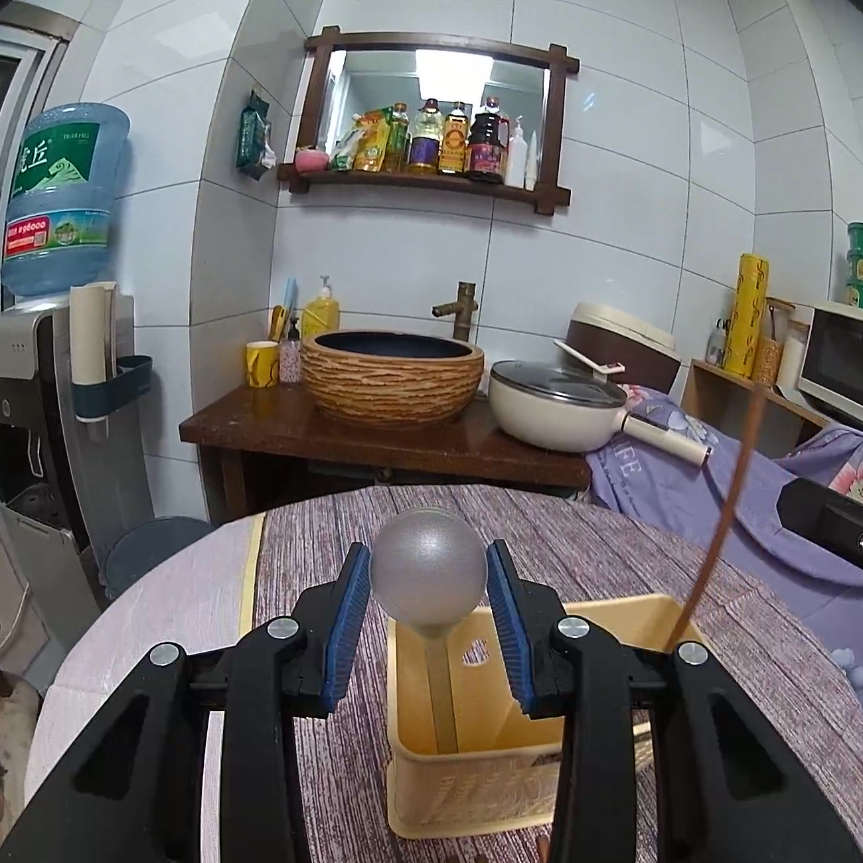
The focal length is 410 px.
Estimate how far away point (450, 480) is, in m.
0.728
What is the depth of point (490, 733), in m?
0.188
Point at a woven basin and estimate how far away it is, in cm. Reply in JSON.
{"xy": [392, 386], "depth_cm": 68.9}
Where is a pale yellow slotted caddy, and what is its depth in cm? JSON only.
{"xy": [617, 608], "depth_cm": 17.0}
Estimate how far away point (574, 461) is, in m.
0.724
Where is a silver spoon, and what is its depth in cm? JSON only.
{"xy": [428, 585], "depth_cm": 11.1}
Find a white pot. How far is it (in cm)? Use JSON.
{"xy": [557, 405], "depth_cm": 67.8}
